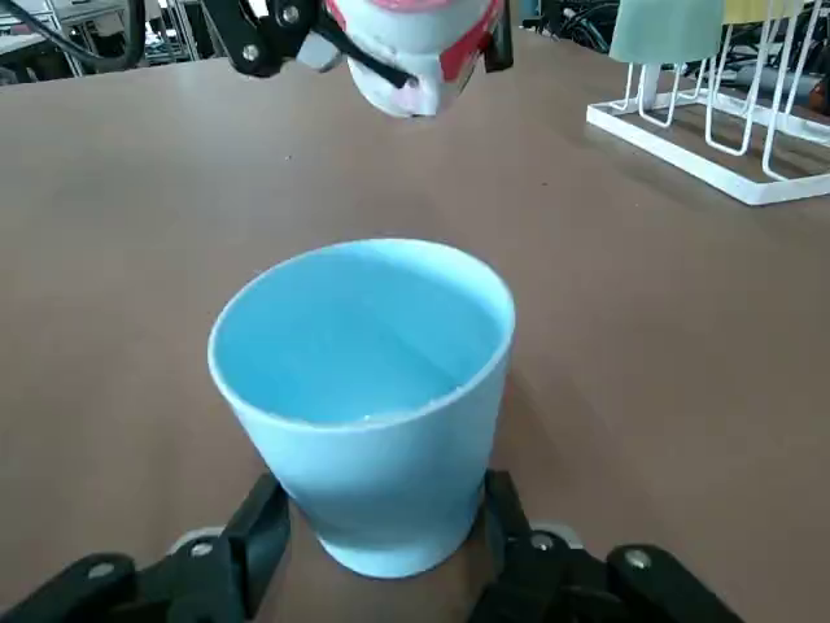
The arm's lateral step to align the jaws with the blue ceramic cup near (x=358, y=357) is 1.1 centimetres to the left.
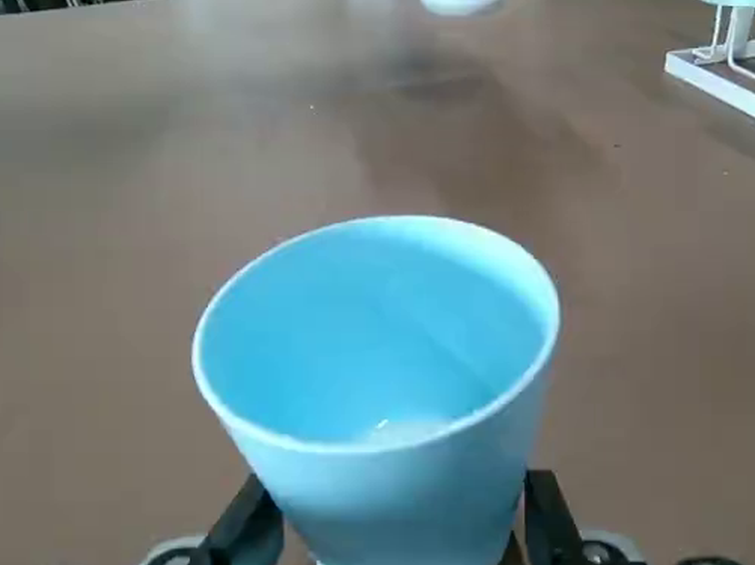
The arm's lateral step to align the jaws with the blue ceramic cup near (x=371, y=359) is 1.0 centimetres to the left.
